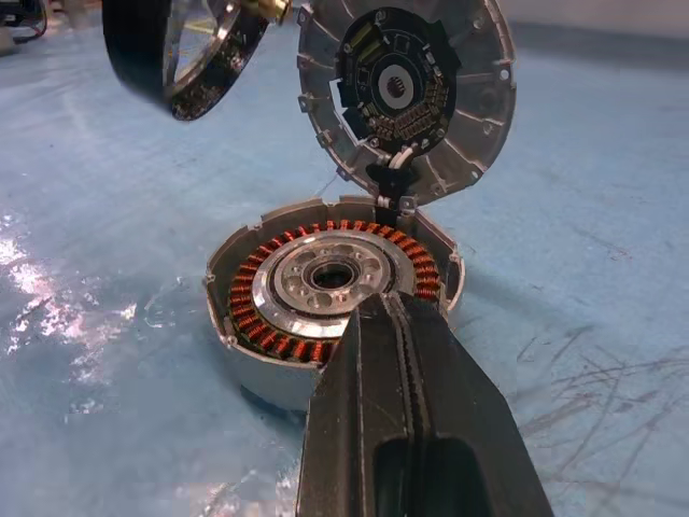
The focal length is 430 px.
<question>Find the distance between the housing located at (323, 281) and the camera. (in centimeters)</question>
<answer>17.1</answer>
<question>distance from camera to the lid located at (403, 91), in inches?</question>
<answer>6.4</answer>
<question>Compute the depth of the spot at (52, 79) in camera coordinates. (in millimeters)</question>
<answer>547</answer>
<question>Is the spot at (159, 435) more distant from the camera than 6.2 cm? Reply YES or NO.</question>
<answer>YES</answer>
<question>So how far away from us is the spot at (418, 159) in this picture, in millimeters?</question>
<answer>171</answer>
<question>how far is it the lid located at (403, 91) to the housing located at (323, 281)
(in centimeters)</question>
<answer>8.0</answer>
